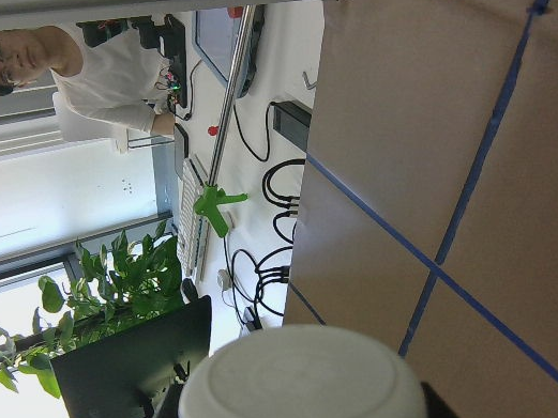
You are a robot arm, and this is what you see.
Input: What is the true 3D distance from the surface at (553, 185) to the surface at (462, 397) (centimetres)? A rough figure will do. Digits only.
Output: 26
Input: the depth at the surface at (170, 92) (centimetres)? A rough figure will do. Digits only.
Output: 121
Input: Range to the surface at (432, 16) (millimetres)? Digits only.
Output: 436
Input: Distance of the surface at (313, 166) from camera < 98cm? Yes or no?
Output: Yes
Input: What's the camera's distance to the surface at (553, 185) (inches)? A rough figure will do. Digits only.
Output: 15
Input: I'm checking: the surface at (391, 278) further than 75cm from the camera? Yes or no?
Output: No
